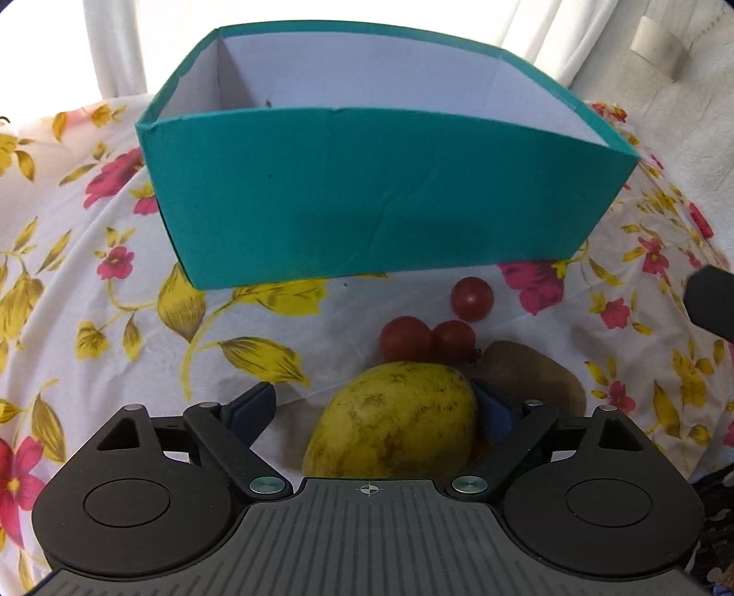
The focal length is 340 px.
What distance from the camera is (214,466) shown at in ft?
0.225

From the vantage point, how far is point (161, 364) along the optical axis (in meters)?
0.159

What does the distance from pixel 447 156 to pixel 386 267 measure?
0.272 ft

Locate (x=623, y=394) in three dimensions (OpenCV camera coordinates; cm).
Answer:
(17.9, 6.5, 18.5)

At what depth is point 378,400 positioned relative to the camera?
0.332 ft

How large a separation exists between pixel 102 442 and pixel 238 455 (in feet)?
0.136

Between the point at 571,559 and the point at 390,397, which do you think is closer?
the point at 571,559

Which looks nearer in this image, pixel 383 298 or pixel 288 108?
pixel 288 108

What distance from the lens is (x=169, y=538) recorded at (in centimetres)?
4.1

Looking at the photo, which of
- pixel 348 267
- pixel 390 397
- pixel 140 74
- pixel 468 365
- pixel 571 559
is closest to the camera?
pixel 571 559

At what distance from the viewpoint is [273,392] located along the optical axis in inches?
5.20

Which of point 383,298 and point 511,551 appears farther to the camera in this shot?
point 383,298

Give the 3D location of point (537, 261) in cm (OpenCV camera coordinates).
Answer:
(13.1, -3.2, 24.0)

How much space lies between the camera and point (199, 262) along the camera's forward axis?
0.168m

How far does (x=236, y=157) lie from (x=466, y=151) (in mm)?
100

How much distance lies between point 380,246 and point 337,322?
0.159 feet

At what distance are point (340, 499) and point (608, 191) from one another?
9.41 inches

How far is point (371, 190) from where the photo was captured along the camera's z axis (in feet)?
0.500

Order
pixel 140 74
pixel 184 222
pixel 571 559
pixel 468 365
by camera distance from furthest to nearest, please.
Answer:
1. pixel 140 74
2. pixel 468 365
3. pixel 184 222
4. pixel 571 559

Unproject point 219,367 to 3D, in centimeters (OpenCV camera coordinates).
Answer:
(-7.7, 3.4, 16.5)

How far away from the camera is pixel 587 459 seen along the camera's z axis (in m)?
0.061

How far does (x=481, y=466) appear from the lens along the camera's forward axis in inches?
2.62

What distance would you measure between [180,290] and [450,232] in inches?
6.45
